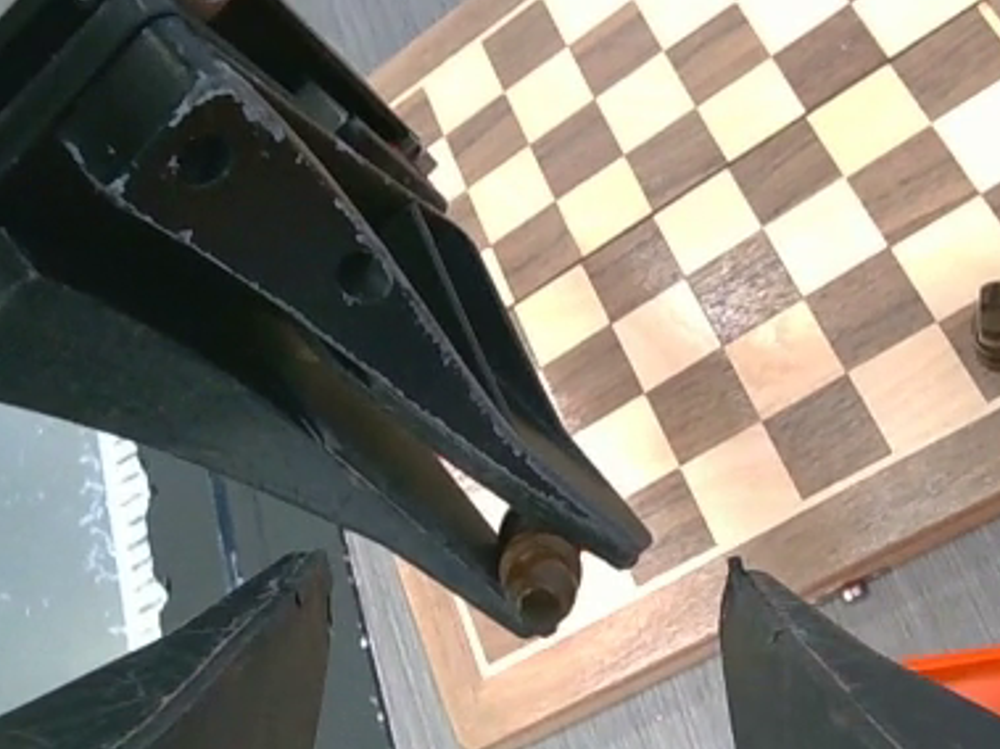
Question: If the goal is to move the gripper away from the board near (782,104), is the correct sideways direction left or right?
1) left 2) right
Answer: 1)

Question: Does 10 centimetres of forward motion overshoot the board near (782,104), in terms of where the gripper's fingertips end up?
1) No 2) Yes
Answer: 1)

